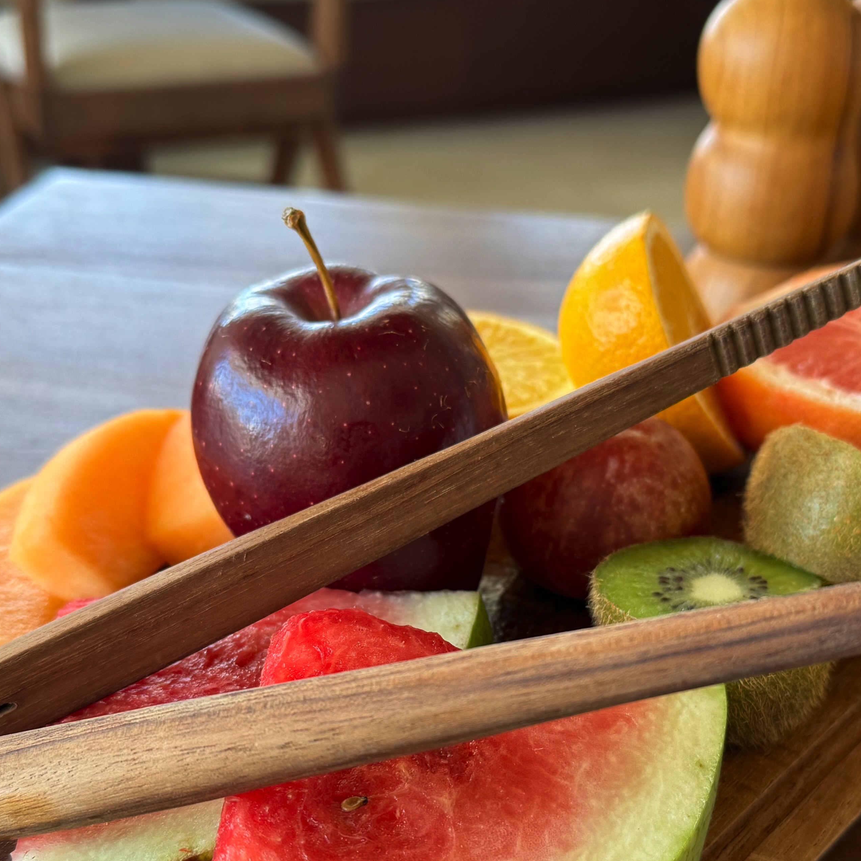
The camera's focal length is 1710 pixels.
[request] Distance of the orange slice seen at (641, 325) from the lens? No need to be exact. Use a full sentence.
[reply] From the lens, the orange slice seen at (641, 325) is about 42 centimetres away.
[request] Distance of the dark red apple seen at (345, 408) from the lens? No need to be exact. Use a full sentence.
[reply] From the lens, the dark red apple seen at (345, 408) is about 37 centimetres away.
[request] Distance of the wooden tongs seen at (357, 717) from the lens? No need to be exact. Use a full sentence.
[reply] From the lens, the wooden tongs seen at (357, 717) is about 27 centimetres away.
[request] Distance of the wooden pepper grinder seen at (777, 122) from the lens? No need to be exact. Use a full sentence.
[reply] From the lens, the wooden pepper grinder seen at (777, 122) is about 51 centimetres away.
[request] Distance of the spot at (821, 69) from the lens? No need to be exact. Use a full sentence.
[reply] From the lens, the spot at (821, 69) is about 49 centimetres away.
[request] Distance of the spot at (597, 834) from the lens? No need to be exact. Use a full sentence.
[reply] From the lens, the spot at (597, 834) is about 31 centimetres away.
